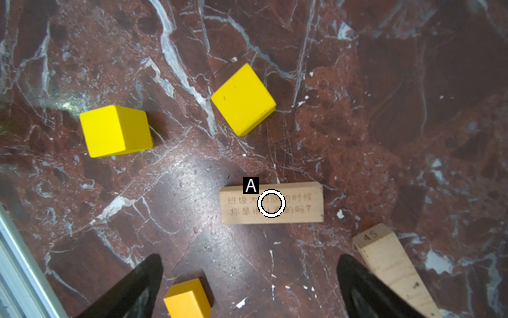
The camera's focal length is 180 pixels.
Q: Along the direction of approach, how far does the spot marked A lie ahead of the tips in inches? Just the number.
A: 1.7
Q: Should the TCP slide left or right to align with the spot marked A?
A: right
